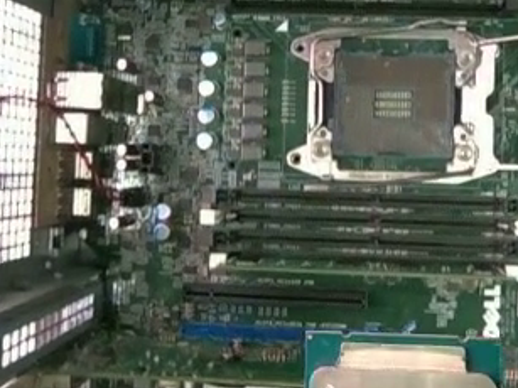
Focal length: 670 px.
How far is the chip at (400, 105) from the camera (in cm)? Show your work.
True span: about 5.9 cm
Edge pixels: (332, 104), (454, 106)
Span in the image = sqrt((454 - 332)^2 + (106 - 104)^2) = 122 px
Distance = focal length * true span / span in the image = 670 * 5.9 / 122 = 32.4 cm
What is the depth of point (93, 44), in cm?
33.5
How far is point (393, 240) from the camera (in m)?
0.320
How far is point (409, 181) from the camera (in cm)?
32.2
